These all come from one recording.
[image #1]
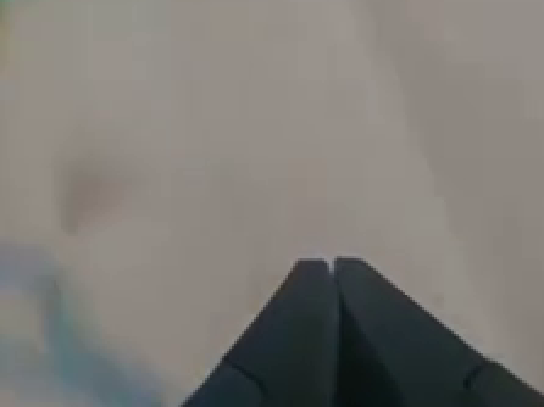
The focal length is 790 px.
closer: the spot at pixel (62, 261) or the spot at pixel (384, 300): spot at pixel (384, 300)
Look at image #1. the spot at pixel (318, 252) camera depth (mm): 204
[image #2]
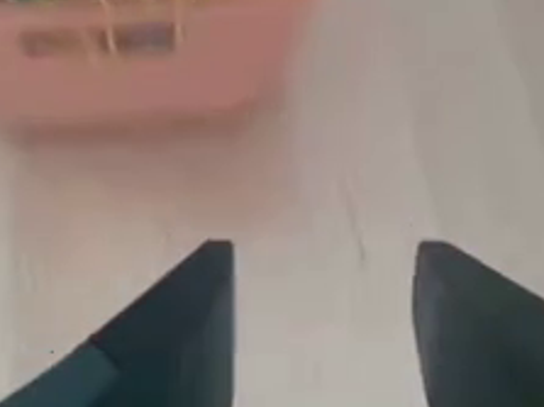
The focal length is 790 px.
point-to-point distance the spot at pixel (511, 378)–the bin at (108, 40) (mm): 168
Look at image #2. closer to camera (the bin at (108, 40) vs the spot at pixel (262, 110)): bin at (108, 40)
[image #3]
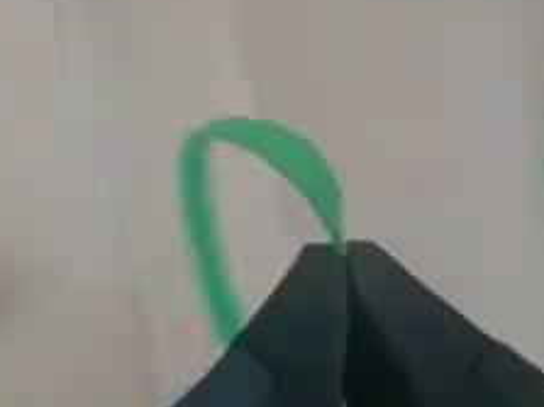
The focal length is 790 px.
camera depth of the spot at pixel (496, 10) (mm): 272
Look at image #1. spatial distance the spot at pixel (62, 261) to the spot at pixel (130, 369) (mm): 34
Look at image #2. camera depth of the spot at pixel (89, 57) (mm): 226
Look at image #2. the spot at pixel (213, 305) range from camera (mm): 89
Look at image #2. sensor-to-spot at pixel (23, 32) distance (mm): 209
